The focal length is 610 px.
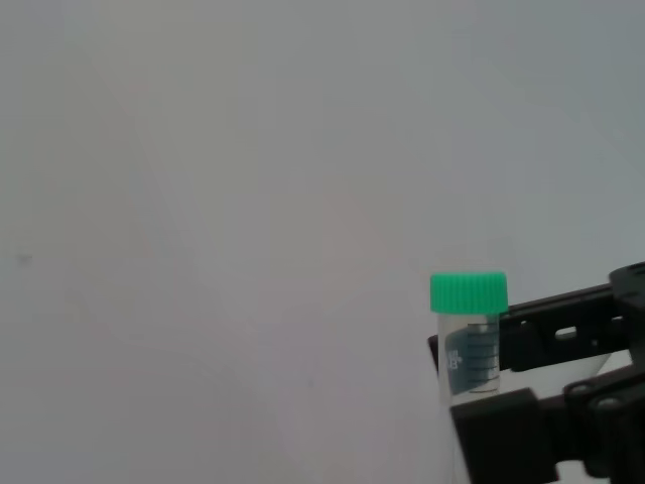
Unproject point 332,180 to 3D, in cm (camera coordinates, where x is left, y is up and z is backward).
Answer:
(-1.0, 4.0, -38.8)

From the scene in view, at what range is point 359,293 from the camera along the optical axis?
0.399 metres

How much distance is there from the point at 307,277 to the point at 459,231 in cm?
12.5

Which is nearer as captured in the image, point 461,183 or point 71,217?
point 71,217

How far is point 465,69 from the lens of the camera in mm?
437

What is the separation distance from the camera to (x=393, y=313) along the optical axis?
16.19 inches

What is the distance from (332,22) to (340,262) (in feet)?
0.493

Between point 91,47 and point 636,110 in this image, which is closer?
point 91,47

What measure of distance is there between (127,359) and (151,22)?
18.1 cm

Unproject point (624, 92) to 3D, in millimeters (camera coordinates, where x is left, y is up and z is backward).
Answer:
(-256, 127, -514)

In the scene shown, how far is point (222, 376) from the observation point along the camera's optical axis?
1.161 ft

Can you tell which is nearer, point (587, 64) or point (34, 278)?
point (34, 278)

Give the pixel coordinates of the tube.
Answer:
(471, 338)

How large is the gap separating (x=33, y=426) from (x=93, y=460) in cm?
3.5

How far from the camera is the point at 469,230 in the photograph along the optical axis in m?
0.441

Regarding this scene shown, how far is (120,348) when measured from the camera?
0.327 meters

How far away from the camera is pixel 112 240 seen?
0.325 m

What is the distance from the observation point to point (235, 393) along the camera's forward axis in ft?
1.174
